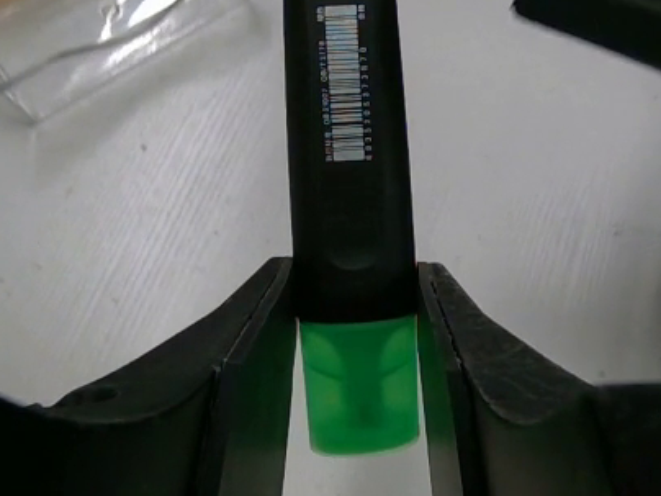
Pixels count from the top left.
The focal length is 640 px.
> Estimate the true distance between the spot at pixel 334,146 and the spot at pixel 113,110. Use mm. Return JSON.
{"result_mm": 280}
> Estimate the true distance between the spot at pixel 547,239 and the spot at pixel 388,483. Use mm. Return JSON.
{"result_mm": 171}
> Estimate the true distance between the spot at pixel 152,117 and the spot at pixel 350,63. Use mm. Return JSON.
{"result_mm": 273}
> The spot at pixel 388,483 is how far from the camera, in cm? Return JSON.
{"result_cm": 35.3}
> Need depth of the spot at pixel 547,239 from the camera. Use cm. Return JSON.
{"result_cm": 39.0}
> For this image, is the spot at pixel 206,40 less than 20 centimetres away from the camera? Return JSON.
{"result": false}
